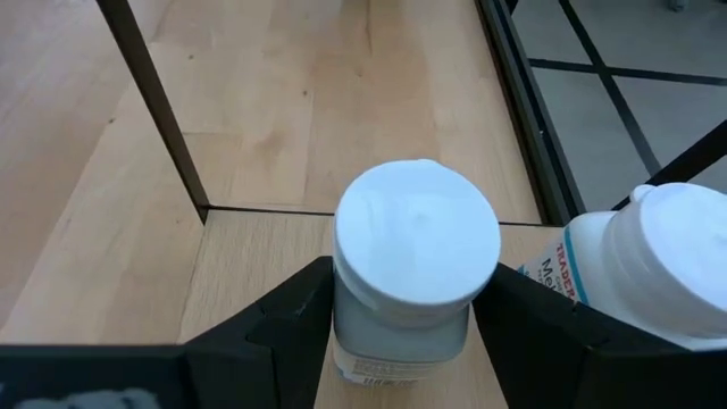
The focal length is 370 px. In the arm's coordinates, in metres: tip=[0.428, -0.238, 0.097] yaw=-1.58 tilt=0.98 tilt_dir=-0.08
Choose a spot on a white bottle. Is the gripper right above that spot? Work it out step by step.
White bottle: at (415, 267)
Going straight down, the gripper lands at: (401, 270)
Gap right in the image: about -0.003 m
Gap up in the image: about -0.013 m
Image right, in the arm's axes = (cos(yaw), sin(yaw)) = (cos(-1.58), sin(-1.58)) = (-0.009, -1.000)
Image up, in the arm's axes = (-sin(yaw), cos(yaw)) = (1.000, -0.009)
Move = gap right * image right + gap up * image up = -0.003 * (-0.009, -1.000) + (-0.013) * (1.000, -0.009) = (-0.013, 0.003) m
Goal = tip + move = (0.428, -0.238) + (-0.013, 0.003) = (0.415, -0.235) m
Distance to move = sqrt((-0.013)^2 + 0.003^2) = 0.013 m
Lined up (within 0.02 m)? 0.013 < 0.02, so yes
